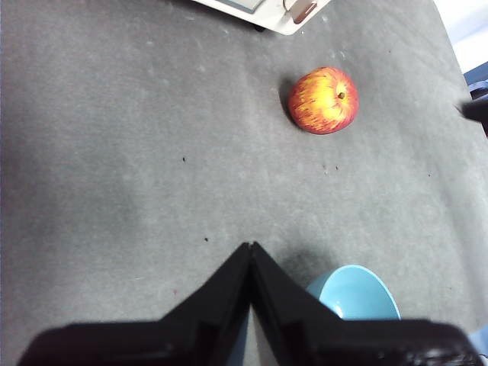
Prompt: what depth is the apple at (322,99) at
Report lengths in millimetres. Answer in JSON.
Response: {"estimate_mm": 382}

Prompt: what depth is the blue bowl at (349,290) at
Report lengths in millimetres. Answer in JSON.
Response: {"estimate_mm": 344}

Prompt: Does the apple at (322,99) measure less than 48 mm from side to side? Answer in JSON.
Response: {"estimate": false}

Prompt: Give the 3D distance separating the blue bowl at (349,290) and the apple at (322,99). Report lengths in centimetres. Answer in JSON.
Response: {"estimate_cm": 20.3}

